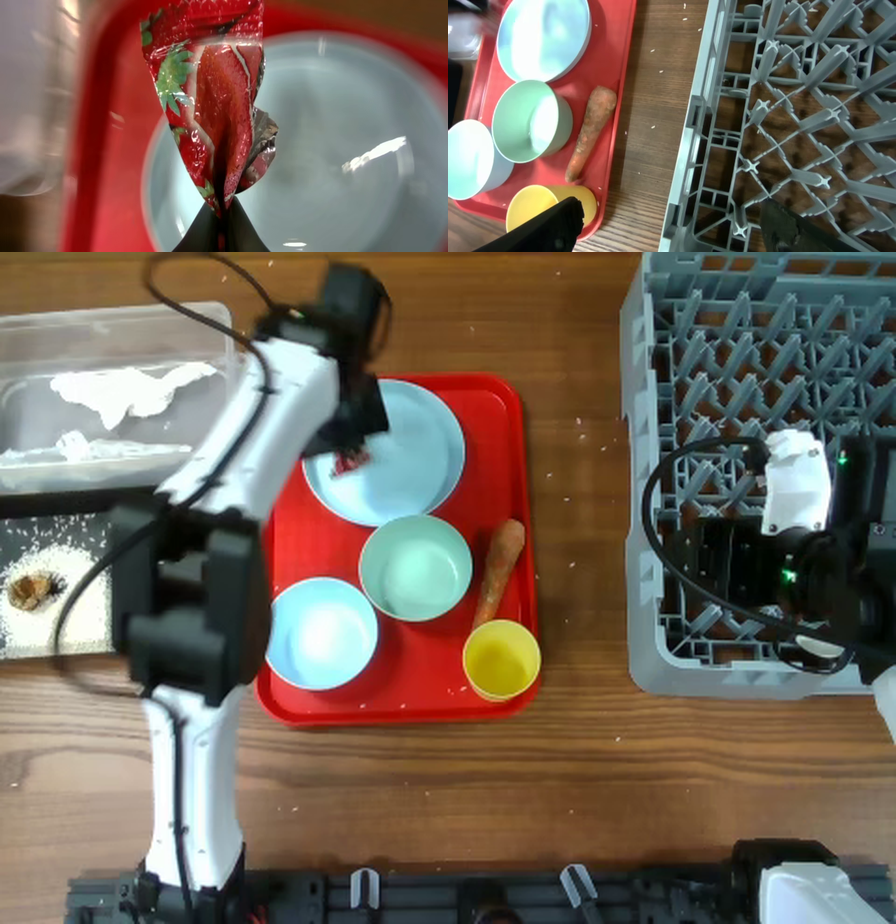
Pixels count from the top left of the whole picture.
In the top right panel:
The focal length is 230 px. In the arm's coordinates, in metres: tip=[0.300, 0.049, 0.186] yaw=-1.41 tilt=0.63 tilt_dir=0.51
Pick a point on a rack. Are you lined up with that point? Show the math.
Rack: at (689, 141)
Going straight down, the gripper lands at: (707, 177)
Gap right in the picture ~ -0.007 m
Gap up in the picture ~ 0.037 m
Picture right, in the arm's axes = (cos(yaw), sin(yaw)) = (cos(-1.41), sin(-1.41)) = (0.160, -0.987)
Picture up, in the arm's axes = (-sin(yaw), cos(yaw)) = (0.987, 0.160)
Move = gap right * picture right + gap up * picture up = -0.007 * (0.160, -0.987) + 0.037 * (0.987, 0.160) = (0.035, 0.013) m
Goal = tip + move = (0.300, 0.049) + (0.035, 0.013) = (0.335, 0.062) m
Distance to move = sqrt(0.035**2 + 0.013**2) = 0.037 m
Lined up (within 0.02 m)? 0.037 >= 0.02, so no
